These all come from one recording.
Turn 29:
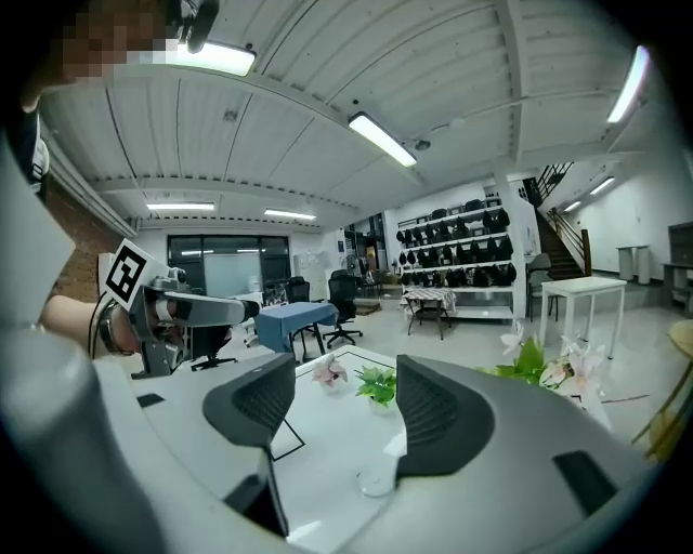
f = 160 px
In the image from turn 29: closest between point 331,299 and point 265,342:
Point 265,342
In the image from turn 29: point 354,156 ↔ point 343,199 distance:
1.58 meters
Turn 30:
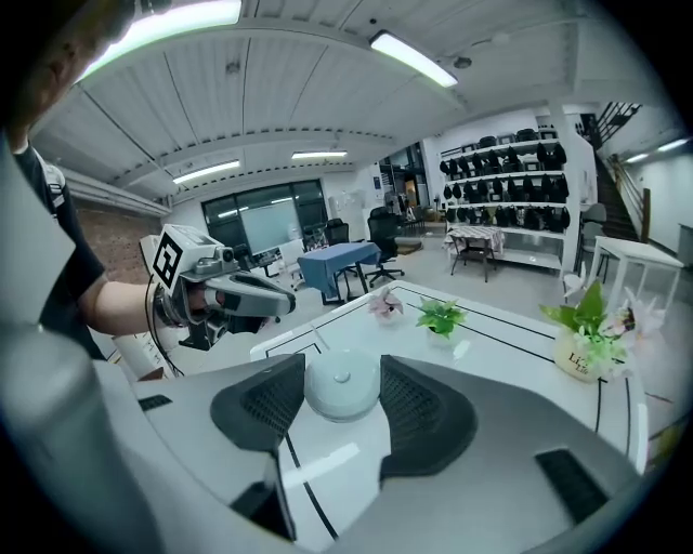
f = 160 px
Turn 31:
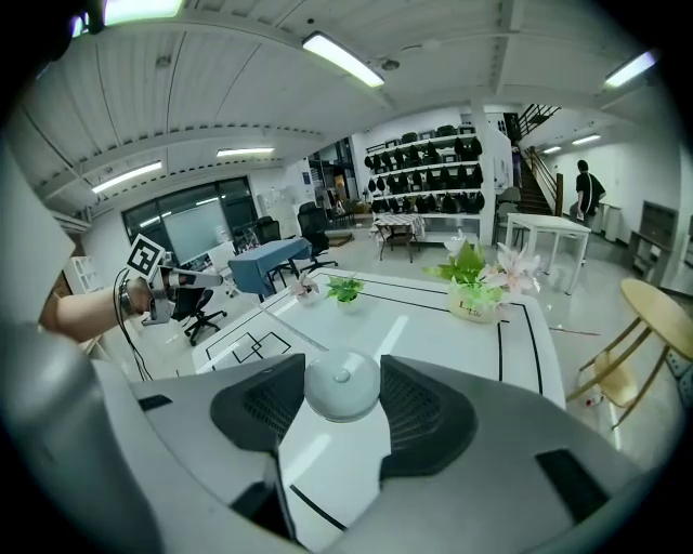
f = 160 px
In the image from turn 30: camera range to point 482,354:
0.25 meters
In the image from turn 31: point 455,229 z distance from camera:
3.01 meters
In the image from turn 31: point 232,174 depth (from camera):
3.63 meters
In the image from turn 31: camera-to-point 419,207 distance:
2.61 meters
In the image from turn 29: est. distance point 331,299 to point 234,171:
2.71 meters
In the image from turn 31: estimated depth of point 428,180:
2.31 meters
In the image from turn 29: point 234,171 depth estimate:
2.09 meters
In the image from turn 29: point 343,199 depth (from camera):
3.81 meters
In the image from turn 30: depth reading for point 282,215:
4.60 meters
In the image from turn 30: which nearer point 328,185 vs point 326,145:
Point 326,145
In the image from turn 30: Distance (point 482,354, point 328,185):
5.37 meters
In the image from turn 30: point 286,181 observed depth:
4.33 meters
